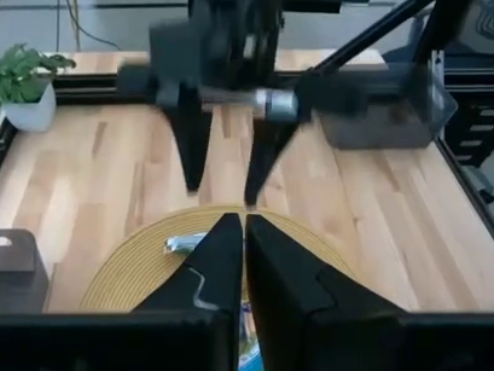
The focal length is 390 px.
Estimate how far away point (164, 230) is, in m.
0.541
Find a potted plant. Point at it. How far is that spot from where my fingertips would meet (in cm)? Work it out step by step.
Where the fingertips would meet: at (243, 230), depth ≈ 11.0 cm
Potted plant: at (15, 75), depth ≈ 58.9 cm
Forward = object depth − fingertip depth = 58.9 − 11.0 = 47.9 cm
Right of the fingertips ≈ -30.2 cm
Down from the fingertips ≈ -15.0 cm
Distance = √(forward² + right² + down²) = √(47.9² + (-30.2)² + (-15.0)²) = 58.6 cm
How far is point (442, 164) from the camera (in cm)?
63.0
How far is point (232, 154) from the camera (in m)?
0.643
